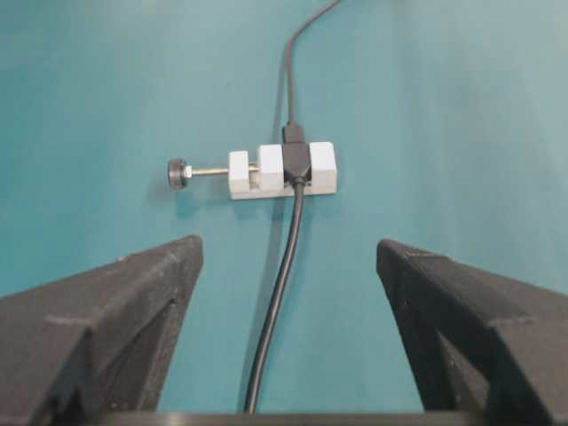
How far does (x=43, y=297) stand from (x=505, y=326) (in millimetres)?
80

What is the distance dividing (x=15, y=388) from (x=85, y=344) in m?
0.013

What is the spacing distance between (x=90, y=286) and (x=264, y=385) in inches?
7.19

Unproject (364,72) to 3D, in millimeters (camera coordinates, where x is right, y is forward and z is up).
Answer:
(70, 439, 107)

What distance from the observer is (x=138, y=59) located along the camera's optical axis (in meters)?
0.465

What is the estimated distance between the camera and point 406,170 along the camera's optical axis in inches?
14.39

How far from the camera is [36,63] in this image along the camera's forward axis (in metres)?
0.467

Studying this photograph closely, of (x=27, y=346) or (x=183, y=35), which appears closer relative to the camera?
(x=27, y=346)

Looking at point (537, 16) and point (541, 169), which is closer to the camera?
point (541, 169)

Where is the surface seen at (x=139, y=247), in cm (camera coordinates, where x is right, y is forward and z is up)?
(-7.9, 33.4, -2.2)

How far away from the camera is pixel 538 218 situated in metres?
0.336

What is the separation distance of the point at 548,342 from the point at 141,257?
0.286 ft

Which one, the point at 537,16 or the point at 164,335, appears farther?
the point at 537,16

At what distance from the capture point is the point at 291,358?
11.15 inches

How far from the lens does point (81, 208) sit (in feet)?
1.169

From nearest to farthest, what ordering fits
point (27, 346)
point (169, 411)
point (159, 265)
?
1. point (27, 346)
2. point (159, 265)
3. point (169, 411)

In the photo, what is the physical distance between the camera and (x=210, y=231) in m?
0.339

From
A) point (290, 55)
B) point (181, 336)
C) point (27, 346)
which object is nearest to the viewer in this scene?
point (27, 346)

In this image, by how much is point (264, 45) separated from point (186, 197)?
176 mm

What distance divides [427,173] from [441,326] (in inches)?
10.12

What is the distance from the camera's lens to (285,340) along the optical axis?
290 millimetres

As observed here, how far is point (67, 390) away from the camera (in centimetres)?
8.8

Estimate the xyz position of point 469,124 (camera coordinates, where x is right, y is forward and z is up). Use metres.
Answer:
(0.136, 0.393, 0.059)
